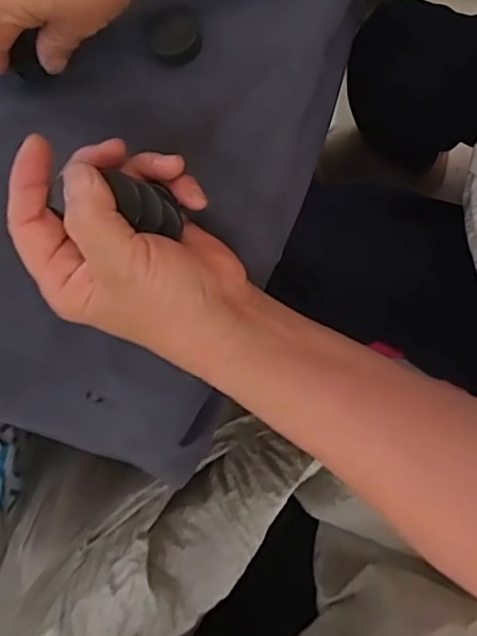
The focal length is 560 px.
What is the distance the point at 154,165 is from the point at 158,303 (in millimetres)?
69

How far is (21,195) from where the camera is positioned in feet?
0.900

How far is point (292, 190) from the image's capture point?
0.333m

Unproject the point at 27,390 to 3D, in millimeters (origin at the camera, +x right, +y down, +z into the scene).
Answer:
(-108, 28, 343)

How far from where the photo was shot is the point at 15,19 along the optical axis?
10.68 inches

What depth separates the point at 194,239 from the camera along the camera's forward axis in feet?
0.981

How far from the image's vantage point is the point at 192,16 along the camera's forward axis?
1.078 ft

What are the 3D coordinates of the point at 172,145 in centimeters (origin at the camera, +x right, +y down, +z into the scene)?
(-4.0, -10.8, 33.6)

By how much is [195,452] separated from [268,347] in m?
0.081

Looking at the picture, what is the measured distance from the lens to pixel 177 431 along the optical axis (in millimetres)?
335

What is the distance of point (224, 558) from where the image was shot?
487 mm

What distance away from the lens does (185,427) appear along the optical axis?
0.335 m

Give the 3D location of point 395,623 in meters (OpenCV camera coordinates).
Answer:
(0.114, 0.193, 0.461)

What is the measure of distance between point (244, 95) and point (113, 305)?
0.496 ft

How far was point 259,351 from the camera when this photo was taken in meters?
0.286
